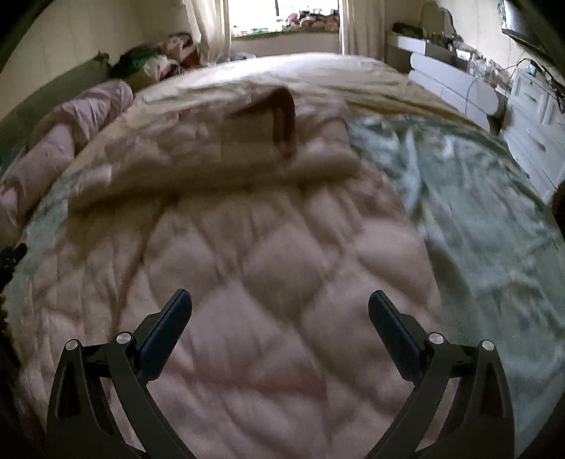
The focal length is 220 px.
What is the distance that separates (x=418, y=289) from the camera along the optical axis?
13.2cm

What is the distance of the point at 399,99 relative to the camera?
1.453 ft

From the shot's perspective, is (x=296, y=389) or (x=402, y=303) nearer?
(x=296, y=389)

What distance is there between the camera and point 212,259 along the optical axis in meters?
0.175

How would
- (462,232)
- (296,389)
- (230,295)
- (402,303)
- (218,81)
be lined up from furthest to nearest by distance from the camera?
(218,81), (462,232), (230,295), (402,303), (296,389)

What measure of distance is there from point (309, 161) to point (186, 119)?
186 millimetres

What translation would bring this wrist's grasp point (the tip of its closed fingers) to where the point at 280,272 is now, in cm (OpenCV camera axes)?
(-0.1, -0.7, 3.0)

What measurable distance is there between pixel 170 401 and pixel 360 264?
0.564 feet

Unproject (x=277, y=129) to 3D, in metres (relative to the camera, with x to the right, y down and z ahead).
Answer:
(-0.004, -0.125, 0.243)

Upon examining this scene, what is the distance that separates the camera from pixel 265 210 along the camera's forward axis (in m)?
0.203

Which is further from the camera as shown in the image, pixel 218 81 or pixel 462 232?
pixel 218 81

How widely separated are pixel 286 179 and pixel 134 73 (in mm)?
1940

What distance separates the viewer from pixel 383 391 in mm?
96

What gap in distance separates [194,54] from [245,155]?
90.97 inches

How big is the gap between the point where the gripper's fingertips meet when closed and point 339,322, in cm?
4.4

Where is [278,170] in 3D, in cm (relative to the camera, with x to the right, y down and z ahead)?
(-0.2, -6.5, 22.0)

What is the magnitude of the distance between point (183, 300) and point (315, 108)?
0.289 m

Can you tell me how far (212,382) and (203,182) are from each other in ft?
0.660

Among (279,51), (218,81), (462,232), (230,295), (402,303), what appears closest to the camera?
(402,303)

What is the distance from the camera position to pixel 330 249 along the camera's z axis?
165 mm

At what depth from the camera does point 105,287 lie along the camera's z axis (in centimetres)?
16.5

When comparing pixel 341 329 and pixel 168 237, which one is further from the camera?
pixel 168 237

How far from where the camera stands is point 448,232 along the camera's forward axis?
0.630 ft

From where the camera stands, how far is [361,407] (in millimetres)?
93

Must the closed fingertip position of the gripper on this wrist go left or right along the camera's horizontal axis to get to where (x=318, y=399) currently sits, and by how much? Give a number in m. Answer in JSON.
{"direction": "right", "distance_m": 0.022}

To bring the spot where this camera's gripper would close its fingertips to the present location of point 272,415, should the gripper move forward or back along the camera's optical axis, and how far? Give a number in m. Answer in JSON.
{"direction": "back", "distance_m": 0.033}

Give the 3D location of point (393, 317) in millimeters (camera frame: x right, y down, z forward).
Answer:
(49, 37, 79)
